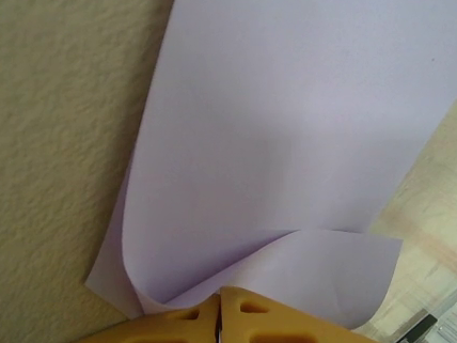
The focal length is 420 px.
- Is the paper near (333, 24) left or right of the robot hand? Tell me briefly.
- For the paper, it's right.
